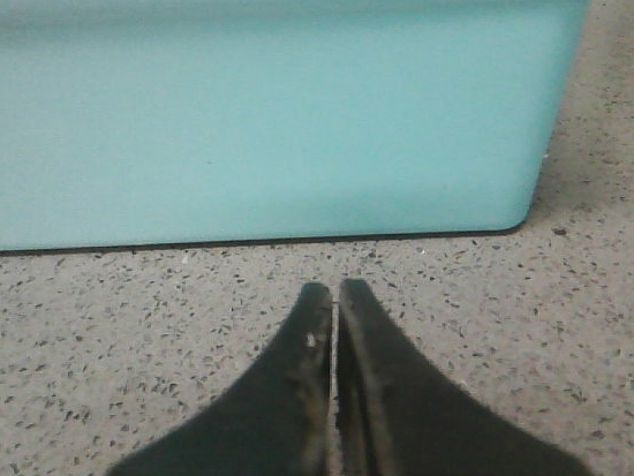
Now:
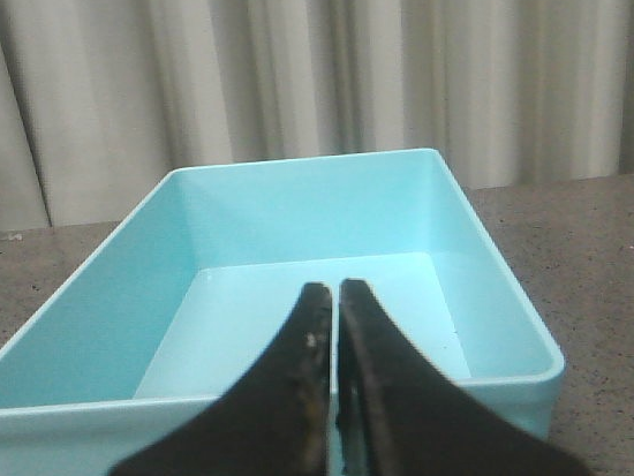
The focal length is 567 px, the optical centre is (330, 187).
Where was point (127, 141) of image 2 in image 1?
out of view
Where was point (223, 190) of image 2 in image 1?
out of view
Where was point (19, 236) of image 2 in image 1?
out of view
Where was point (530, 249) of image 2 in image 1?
out of view
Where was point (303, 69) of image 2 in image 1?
out of view
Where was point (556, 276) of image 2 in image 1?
hidden
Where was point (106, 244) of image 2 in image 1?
out of view
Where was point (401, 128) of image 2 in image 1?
out of view
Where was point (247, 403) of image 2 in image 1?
on the gripper
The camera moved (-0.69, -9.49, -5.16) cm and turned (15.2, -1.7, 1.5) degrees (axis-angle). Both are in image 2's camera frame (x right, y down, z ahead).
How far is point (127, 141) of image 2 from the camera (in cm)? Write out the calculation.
In image 1: out of view, so can't triangulate
Depth ~ 65.5 cm
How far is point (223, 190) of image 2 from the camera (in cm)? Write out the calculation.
In image 1: out of view, so can't triangulate
Depth ~ 51.4 cm
